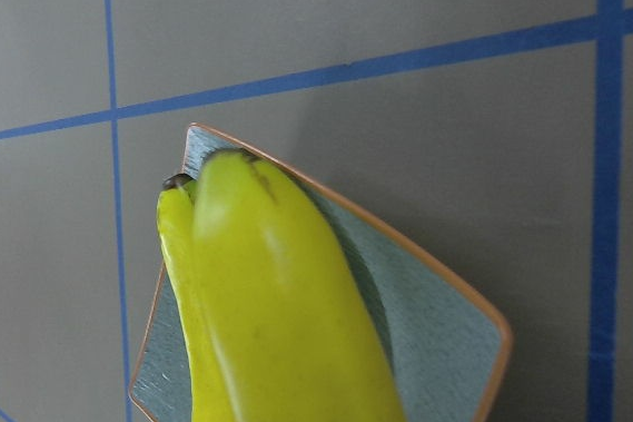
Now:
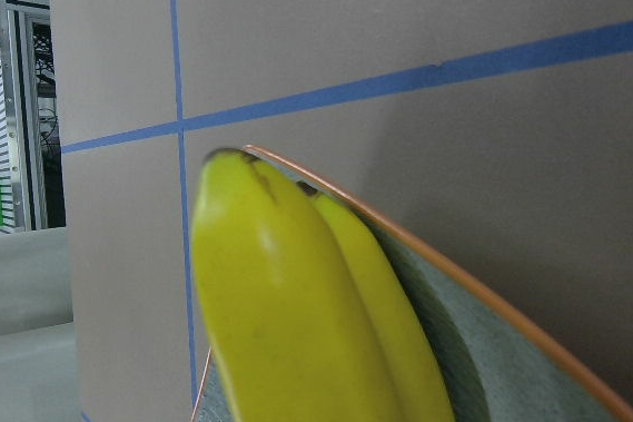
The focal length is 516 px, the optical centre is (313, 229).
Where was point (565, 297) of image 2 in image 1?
[442, 241]
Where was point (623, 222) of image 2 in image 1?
[479, 181]
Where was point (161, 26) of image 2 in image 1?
[94, 20]
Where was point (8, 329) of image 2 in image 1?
out of view
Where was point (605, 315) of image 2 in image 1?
[469, 251]
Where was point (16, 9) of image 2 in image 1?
out of view
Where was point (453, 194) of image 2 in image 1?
[360, 167]
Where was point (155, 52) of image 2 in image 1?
[87, 45]
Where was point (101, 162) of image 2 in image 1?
[24, 151]
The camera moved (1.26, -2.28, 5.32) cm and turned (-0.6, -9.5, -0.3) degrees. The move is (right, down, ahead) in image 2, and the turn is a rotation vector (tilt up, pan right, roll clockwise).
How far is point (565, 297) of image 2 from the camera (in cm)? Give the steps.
Same point in image 1: (442, 241)
Lens distortion: small
With the camera's turn undone = (442, 241) rotated by (0.6, 9.5, 0.3) degrees = (538, 237)
Parallax in y = 237 - 297 = -60 px
Pixels from centre = 237 - 229 = 8 px
Depth = (focal length * move down - pixels from centre * move ahead) / parallax = (516 * (-2.28) - 8 * 5.32) / (-60) = (-1176.48 - 42.56) / (-60) = -1219.04 / (-60) = 20.3 cm
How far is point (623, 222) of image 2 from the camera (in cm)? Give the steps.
Same point in image 1: (479, 181)
Lens distortion: small
With the camera's turn undone = (479, 181) rotated by (0.6, 9.5, 0.3) degrees = (580, 173)
Parallax in y = 173 - 222 = -49 px
Pixels from centre = 173 - 229 = -56 px
Depth = (focal length * move down - pixels from centre * move ahead) / parallax = (516 * (-2.28) - (-56) * 5.32) / (-49) = (-1176.48 - (-297.92)) / (-49) = -878.56 / (-49) = 17.9 cm
